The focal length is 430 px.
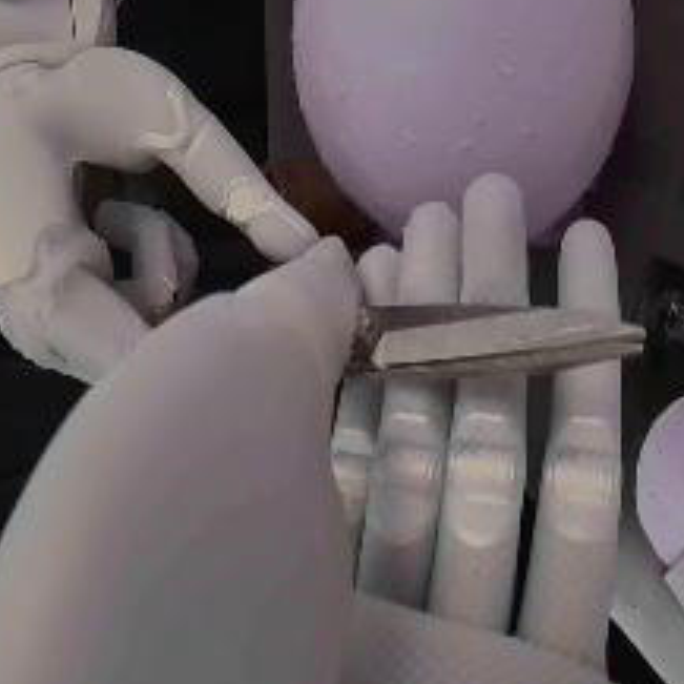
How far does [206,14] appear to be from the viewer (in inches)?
41.14

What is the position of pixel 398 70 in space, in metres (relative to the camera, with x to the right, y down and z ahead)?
(0.021, -0.073, 0.136)

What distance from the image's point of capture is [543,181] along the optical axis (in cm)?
14.8

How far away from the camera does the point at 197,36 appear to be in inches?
41.49

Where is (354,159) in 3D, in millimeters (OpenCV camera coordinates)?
(6, -58, 166)

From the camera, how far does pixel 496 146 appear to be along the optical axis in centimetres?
13.9

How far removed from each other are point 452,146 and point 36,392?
100.8 cm

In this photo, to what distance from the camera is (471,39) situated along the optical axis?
12.4 centimetres

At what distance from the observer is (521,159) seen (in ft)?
0.464

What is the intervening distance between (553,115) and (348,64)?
0.073m

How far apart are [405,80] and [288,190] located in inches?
10.23

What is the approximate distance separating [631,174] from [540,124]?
102mm

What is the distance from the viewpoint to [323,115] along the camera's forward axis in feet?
0.551

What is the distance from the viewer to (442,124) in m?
0.139
